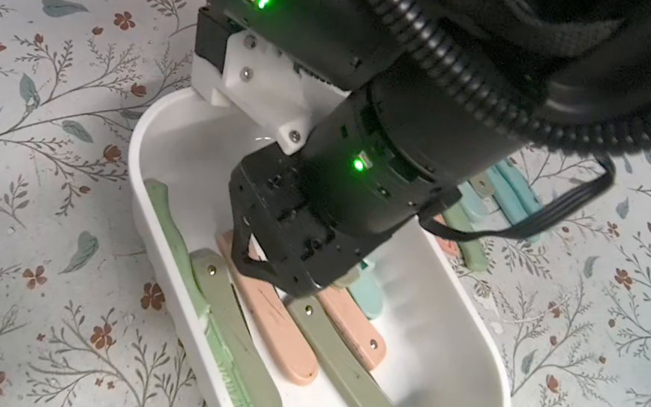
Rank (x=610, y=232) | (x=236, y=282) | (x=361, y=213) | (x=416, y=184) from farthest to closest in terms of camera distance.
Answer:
1. (x=610, y=232)
2. (x=236, y=282)
3. (x=361, y=213)
4. (x=416, y=184)

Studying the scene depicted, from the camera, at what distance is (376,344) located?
0.34 metres

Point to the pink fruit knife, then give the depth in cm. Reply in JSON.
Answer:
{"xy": [274, 327], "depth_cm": 31.7}

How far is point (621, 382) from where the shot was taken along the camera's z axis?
0.45m

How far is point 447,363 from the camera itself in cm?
33.6

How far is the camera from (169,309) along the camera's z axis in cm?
30.0

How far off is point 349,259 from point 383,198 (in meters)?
0.04

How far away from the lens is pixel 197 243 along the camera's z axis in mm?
322

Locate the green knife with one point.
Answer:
(236,374)

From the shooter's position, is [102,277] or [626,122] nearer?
[626,122]

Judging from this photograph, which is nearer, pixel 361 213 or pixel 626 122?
pixel 626 122

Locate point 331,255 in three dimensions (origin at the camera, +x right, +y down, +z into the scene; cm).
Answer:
(0.1, 2.1, 23.4)

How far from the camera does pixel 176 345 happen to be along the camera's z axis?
0.970 ft

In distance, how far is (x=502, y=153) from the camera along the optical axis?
180mm

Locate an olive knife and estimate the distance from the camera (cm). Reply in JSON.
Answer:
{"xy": [217, 285], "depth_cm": 31.0}

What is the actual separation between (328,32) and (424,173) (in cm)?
6.6

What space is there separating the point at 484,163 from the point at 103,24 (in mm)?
300

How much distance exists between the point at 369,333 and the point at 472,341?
61 millimetres

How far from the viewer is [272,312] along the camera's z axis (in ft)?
1.05

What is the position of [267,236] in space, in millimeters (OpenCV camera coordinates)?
(-29, 14, 243)
